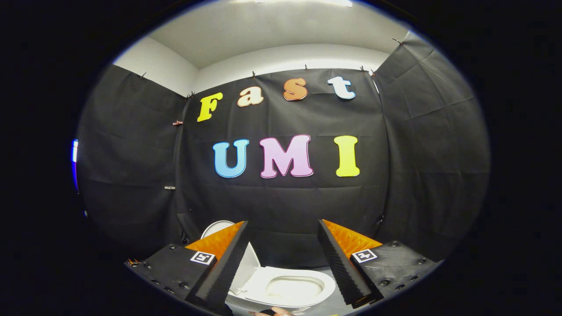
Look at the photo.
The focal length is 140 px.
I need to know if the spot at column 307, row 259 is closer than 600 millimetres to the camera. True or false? False.
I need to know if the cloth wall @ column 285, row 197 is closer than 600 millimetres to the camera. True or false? False.
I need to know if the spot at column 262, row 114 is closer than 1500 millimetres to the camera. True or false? True.
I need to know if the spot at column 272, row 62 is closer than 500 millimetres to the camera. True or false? False.
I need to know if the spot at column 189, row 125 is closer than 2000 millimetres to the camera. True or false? True.
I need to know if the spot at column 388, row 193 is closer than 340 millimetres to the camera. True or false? False.
